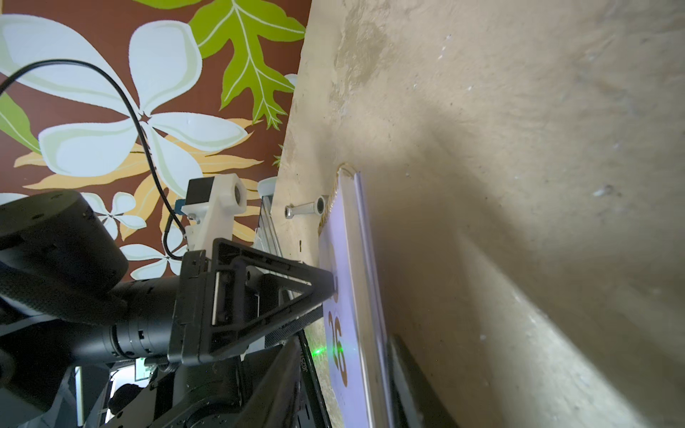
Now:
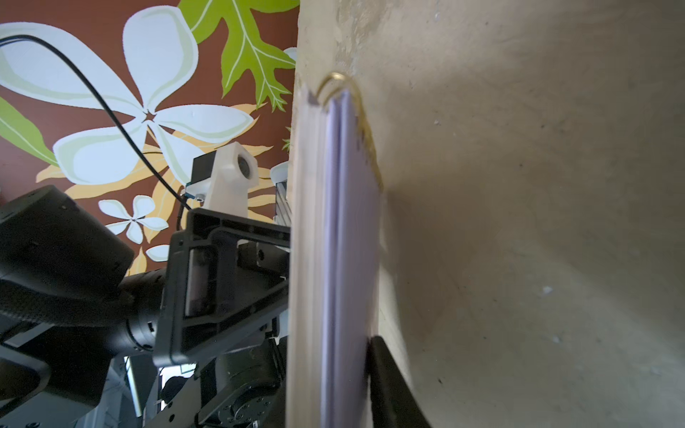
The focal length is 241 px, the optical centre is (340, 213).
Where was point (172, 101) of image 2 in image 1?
[169, 106]
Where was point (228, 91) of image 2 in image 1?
[226, 105]
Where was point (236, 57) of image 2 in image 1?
[238, 76]
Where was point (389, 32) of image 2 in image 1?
[376, 88]
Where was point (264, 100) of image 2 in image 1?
[260, 117]
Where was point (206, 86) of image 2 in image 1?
[205, 97]
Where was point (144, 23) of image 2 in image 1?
[153, 33]
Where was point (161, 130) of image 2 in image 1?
[154, 132]
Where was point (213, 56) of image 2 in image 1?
[216, 71]
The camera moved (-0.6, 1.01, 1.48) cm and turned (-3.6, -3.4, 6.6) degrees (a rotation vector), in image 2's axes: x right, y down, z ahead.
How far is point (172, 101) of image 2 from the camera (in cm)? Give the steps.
Match in image 1: (169, 106)
Lens distortion: small, but non-square pixels can throw off triangulation
Estimated depth ≈ 34.1 cm
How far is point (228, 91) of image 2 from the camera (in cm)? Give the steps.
Match in image 1: (226, 105)
Lens distortion: small, but non-square pixels can throw off triangulation
Estimated depth ≈ 36.5 cm
